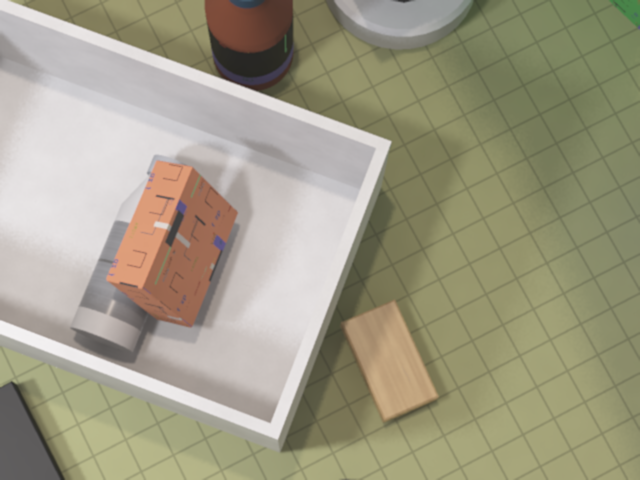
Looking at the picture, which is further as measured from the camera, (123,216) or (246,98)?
(123,216)

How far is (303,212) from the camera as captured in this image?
1048mm

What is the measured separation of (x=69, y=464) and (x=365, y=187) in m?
0.28

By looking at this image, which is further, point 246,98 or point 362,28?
point 362,28

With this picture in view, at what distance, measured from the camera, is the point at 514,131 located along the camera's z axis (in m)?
1.07

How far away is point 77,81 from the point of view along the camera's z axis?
1.06 metres

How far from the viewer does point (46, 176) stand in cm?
105.1

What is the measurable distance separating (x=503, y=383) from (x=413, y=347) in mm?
70

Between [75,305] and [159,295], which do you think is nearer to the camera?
[159,295]

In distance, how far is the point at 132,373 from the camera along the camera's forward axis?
90.6cm

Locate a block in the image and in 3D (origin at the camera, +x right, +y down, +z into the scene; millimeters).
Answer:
(389,361), at (47, 83, 1010)

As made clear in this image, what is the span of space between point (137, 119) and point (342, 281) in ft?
0.65

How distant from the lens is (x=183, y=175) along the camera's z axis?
96.3 centimetres

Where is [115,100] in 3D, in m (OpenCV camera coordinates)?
(-0.146, -0.100, 1.063)

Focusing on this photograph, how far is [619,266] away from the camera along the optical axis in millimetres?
1047

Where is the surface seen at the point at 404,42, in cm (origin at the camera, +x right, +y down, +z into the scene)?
(6.0, -14.1, 105.9)

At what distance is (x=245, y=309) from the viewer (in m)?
1.03

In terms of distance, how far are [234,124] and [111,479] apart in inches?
10.05
